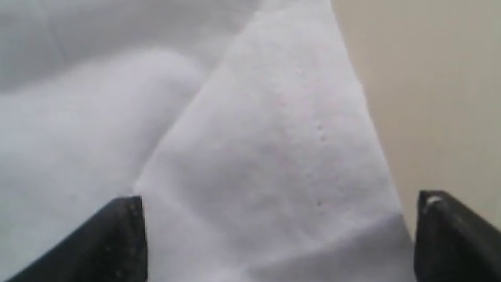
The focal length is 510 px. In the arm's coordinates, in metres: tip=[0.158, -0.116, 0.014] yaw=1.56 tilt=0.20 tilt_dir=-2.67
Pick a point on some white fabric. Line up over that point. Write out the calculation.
White fabric: pixel (142, 42)
Where the gripper would land: (284, 212)
Offset right in the image ≈ -0.035 m
Offset up in the image ≈ 0.043 m
Image right, in the arm's axes = (cos(yaw), sin(yaw)) = (cos(1.56), sin(1.56)) = (0.011, 1.000)
Image up, in the arm's axes = (-sin(yaw), cos(yaw)) = (-1.000, 0.011)
Move = offset right × image right + offset up × image up = -0.035 × (0.011, 1.000) + 0.043 × (-1.000, 0.011) = (-0.043, -0.035) m
Target = tip + move = (0.158, -0.116) + (-0.043, -0.035) = (0.115, -0.151) m
Length of the move = √((-0.043)² + (-0.035)²) = 0.055 m
Lined up already (within 0.02 m)? 0.055 ≥ 0.02, so no
